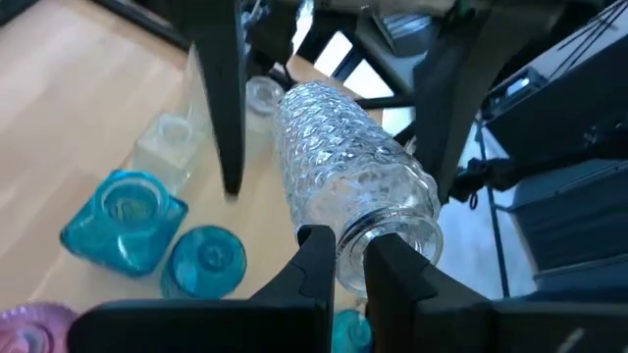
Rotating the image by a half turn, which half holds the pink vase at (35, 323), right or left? right
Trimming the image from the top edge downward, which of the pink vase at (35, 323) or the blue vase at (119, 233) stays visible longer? the pink vase
